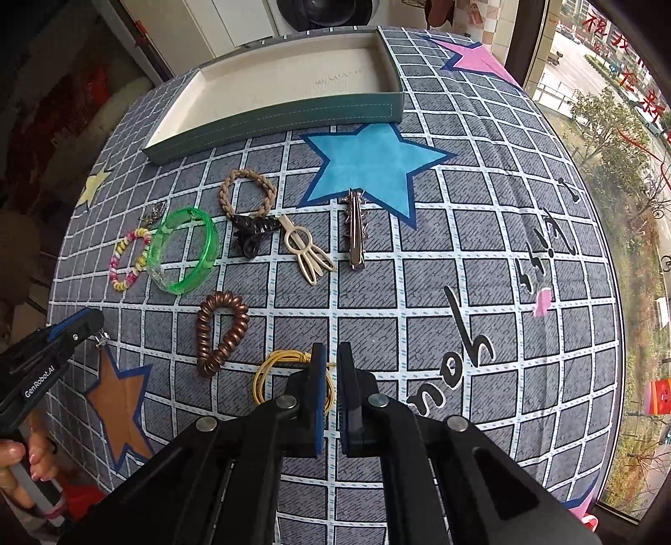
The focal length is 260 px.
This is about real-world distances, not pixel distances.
What distance separates the point at column 287, row 338 from the point at column 459, row 271? -> 121 mm.
What distance separates the point at column 280, row 233 from the point at column 448, row 343? -> 139 mm.
What distance separates the point at column 433, row 356 from the point at column 383, row 303? -> 46 mm.
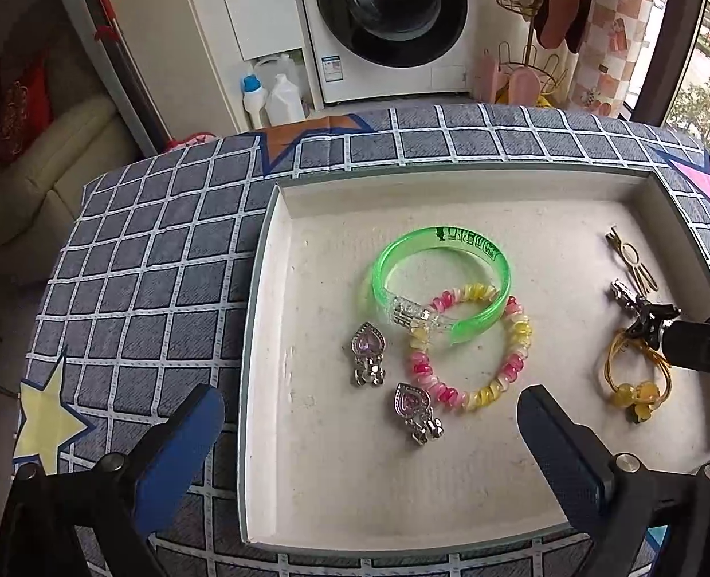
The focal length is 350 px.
What distance separates the point at column 134, row 174 from the point at column 236, row 332? -> 250 mm.
What distance separates the point at column 274, row 242 from the point at column 185, row 463? -> 153 mm.
What distance separates the point at column 377, row 58 from the point at column 423, row 207? -> 1041 mm.
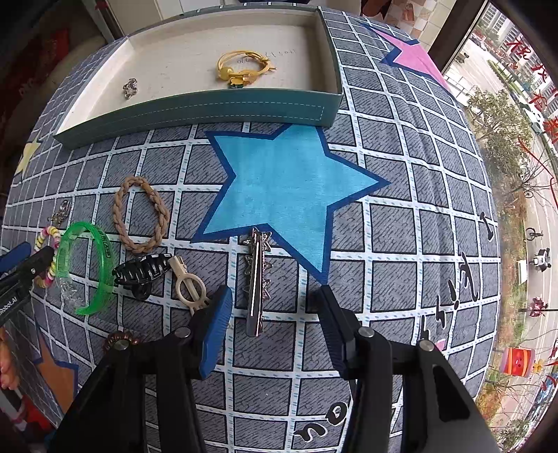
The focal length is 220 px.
What distance separates the point at column 424, row 332 from the point at column 169, row 91? -> 298 mm.
What distance separates the point at column 137, row 85 from the point at column 246, row 334? -> 266 mm.
What distance separates the point at column 325, row 247 from the point at column 159, row 237? -> 106 mm.
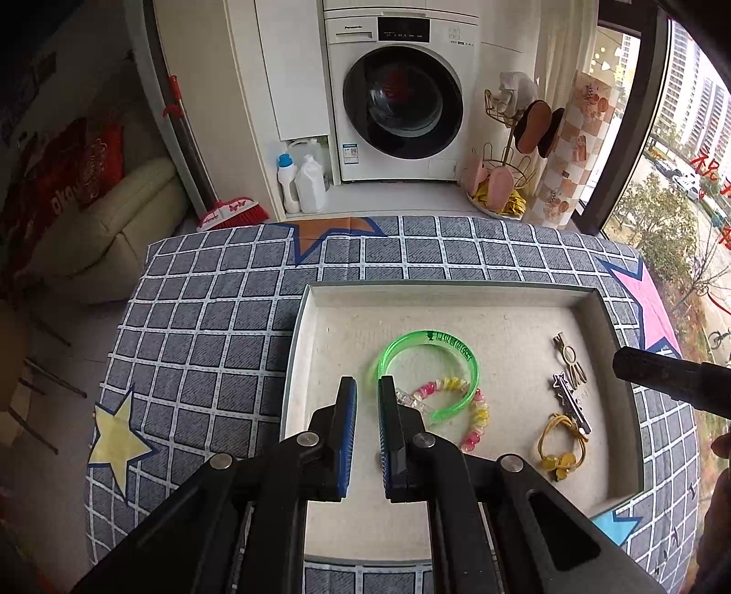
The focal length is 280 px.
What distance separates the point at column 207, row 223 from the point at column 351, row 304? -> 922 mm.
What distance separates the point at column 366, row 373 from the point at column 383, row 179? -> 1280 mm.
What distance separates the point at column 179, row 310 from the point at column 538, row 371? -> 368 mm.
